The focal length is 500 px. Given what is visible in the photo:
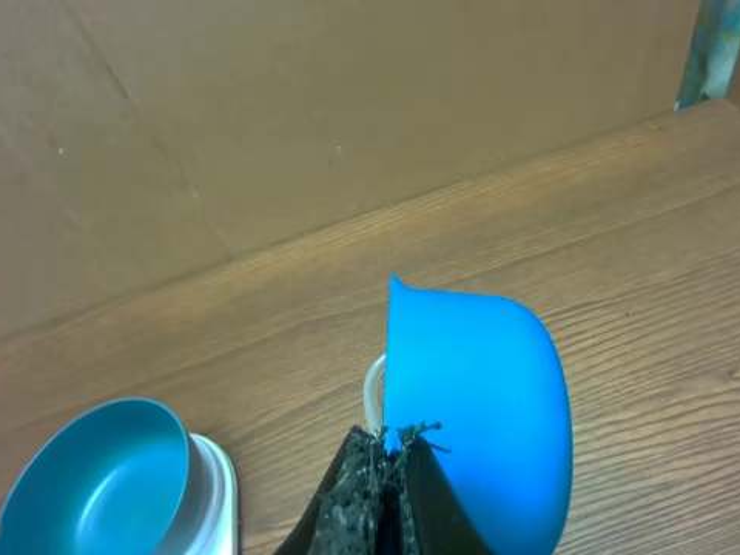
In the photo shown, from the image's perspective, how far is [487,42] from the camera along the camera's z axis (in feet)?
1.867

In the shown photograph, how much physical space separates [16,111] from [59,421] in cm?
35.3

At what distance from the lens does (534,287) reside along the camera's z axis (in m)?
0.554

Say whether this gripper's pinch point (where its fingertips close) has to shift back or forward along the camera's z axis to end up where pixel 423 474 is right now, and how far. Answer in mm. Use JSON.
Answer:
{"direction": "back", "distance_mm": 22}

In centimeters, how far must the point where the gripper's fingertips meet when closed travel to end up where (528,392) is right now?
2.9

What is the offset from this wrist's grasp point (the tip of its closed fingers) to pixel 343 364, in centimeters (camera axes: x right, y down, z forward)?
(-3.4, 6.2, 46.2)

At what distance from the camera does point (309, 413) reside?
0.530 meters

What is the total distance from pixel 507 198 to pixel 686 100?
0.303 metres

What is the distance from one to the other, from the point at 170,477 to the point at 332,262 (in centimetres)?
30.9

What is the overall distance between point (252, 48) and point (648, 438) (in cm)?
54.0

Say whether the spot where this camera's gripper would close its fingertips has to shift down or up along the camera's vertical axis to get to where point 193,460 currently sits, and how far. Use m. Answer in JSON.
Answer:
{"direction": "down", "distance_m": 0.119}

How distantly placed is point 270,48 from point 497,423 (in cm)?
53.0

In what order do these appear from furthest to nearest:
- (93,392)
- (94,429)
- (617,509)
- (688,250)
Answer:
(93,392) > (688,250) > (94,429) > (617,509)

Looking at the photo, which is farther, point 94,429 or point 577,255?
point 577,255

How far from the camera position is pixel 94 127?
55.7 centimetres

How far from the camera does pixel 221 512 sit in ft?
1.512

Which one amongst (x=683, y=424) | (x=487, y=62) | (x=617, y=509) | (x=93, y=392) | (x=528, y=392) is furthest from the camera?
(x=93, y=392)

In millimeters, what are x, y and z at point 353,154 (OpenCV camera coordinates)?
(-20, -157, 642)

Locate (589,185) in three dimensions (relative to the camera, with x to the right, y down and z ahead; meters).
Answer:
(0.285, -0.119, 0.630)

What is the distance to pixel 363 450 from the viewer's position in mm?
81

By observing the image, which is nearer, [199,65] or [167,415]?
[167,415]

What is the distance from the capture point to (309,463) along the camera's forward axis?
1.624 ft

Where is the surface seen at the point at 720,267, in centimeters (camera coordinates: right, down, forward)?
(37.3, -1.1, 50.8)

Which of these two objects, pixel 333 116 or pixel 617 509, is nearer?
pixel 617 509

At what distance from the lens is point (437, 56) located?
571mm

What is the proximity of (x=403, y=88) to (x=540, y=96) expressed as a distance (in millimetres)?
185

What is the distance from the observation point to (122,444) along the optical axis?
493 millimetres
